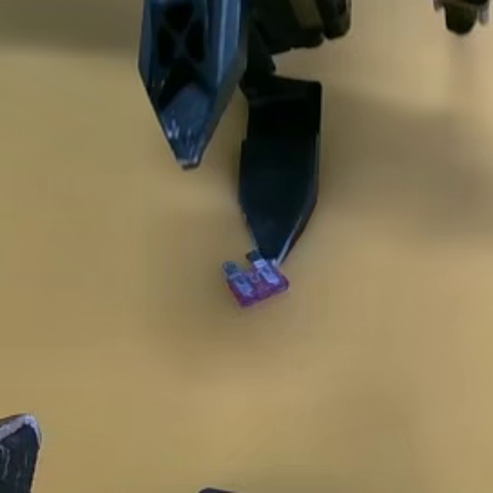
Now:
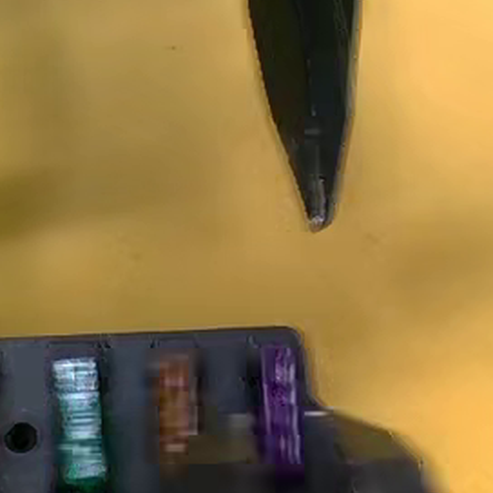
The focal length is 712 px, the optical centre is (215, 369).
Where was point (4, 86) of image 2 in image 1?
[325, 297]
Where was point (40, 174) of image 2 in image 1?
[340, 374]
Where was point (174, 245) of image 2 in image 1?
[424, 454]
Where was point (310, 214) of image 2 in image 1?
out of view
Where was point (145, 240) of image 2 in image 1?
[404, 444]
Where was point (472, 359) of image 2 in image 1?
out of view
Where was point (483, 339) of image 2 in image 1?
out of view
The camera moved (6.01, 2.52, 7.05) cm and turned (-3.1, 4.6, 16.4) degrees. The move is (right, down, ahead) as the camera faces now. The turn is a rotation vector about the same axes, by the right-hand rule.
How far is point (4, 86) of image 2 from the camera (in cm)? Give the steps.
Match in image 1: (325, 297)
Lens distortion: small
Without the rotation = (325, 297) rotated by (3.1, -4.6, -16.4) degrees = (238, 239)
Parallax in x = 238 - 4 = 234 px
Pixels from centre = 238 - 215 = 23 px
Depth = (focal length * move right - pixels from centre * move ahead) / parallax = (712 * 6.01 - 23 * 7.05) / 234 = (4279.12 - 162.15) / 234 = 4116.97 / 234 = 17.6 cm
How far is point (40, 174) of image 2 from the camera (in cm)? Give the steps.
Match in image 1: (340, 374)
Lens distortion: small
Without the rotation = (340, 374) rotated by (3.1, -4.6, -16.4) degrees = (274, 309)
Parallax in x = 274 - 40 = 234 px
Pixels from centre = 274 - 215 = 59 px
Depth = (focal length * move right - pixels from centre * move ahead) / parallax = (712 * 6.01 - 59 * 7.05) / 234 = (4279.12 - 415.95) / 234 = 3863.17 / 234 = 16.5 cm
